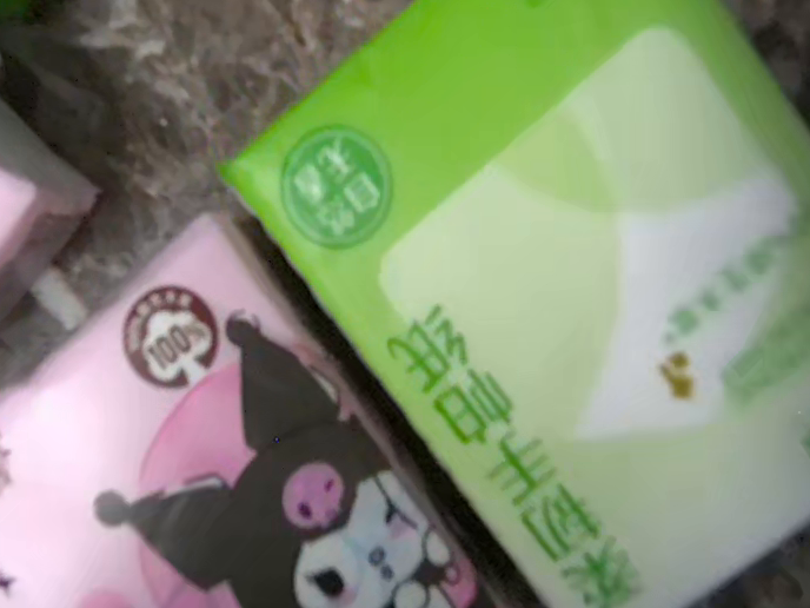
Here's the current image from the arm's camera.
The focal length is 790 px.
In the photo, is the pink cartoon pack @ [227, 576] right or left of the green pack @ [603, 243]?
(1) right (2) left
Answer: (2) left
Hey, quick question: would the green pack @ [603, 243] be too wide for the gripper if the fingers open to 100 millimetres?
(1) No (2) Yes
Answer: (1) No
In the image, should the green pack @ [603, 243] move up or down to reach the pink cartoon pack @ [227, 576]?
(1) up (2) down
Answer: (2) down
